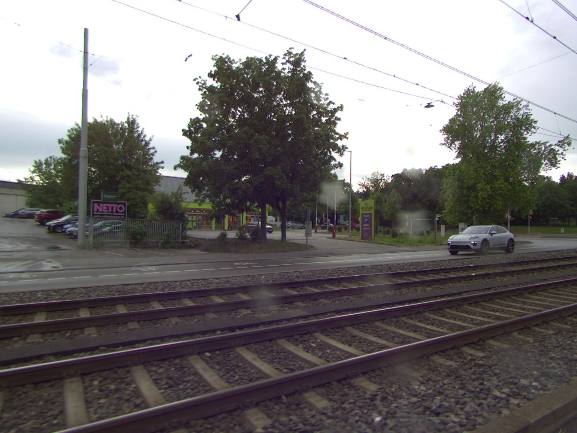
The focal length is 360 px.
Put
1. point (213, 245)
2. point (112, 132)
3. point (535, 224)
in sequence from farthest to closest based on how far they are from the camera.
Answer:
point (535, 224) > point (112, 132) > point (213, 245)

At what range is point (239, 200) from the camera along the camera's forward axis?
24.4 metres

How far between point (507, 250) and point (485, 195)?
2185cm

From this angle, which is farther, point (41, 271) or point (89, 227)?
point (89, 227)

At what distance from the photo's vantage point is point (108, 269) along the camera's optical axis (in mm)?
12588

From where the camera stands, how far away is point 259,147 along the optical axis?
18.0m

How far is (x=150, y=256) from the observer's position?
16585 mm

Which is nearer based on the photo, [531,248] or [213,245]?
[531,248]

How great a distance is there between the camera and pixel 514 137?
37812 millimetres

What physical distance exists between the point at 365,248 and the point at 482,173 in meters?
22.3

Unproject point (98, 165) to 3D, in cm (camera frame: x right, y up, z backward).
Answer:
(-1989, 507, -3611)

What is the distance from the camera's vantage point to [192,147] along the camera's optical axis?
73.9 ft

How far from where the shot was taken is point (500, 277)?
10.7 metres

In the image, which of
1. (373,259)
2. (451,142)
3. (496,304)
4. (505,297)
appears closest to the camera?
(496,304)

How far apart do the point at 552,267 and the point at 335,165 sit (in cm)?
1375

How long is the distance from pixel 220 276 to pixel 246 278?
688 millimetres

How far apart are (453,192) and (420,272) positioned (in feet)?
103

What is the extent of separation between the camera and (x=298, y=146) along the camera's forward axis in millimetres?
19812

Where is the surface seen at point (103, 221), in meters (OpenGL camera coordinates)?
(-11.51, -0.28, -21.45)

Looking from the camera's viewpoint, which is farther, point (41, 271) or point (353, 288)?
point (41, 271)

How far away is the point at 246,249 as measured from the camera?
71.4 feet

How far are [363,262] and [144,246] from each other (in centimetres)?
1427

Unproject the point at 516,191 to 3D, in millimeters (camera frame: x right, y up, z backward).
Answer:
(22867, 2421, -37015)
